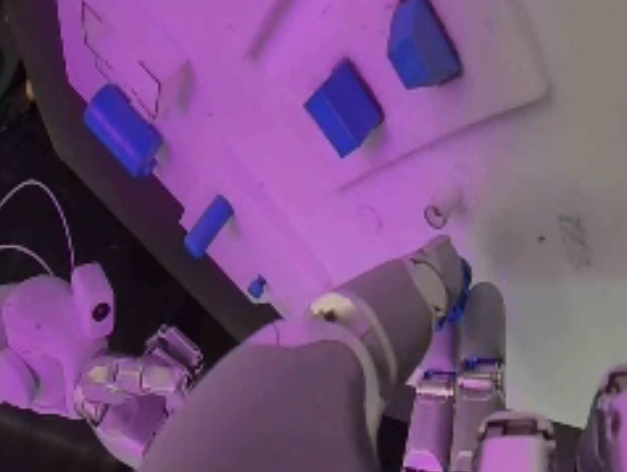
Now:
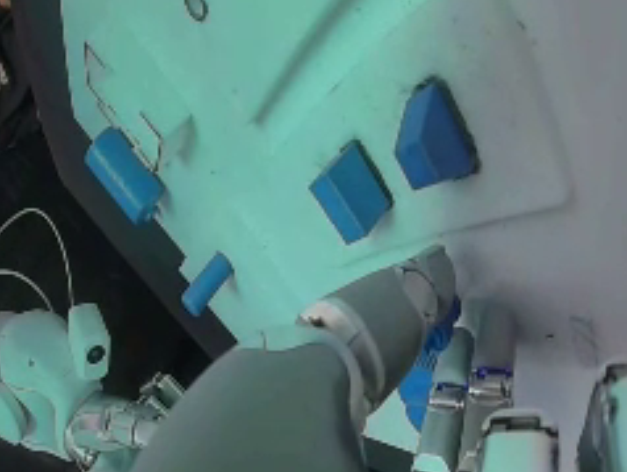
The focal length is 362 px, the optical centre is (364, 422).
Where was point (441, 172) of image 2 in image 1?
[427, 76]
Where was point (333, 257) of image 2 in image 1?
[329, 180]
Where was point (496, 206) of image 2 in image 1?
[480, 107]
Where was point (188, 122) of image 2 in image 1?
[185, 66]
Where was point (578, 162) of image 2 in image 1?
[554, 59]
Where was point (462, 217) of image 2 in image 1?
[450, 123]
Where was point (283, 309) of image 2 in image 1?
[283, 245]
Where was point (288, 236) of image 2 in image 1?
[286, 167]
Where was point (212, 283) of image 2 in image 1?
[211, 227]
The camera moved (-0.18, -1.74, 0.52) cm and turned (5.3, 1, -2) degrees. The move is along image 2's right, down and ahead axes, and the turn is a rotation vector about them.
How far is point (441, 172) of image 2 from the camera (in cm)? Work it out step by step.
Match in image 1: (427, 76)
Lens distortion: too large to triangulate
Depth by eye ~ 7.8 cm
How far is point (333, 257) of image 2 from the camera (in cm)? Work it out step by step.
Match in image 1: (329, 180)
Lens distortion: too large to triangulate
Depth by eye ~ 17.6 cm
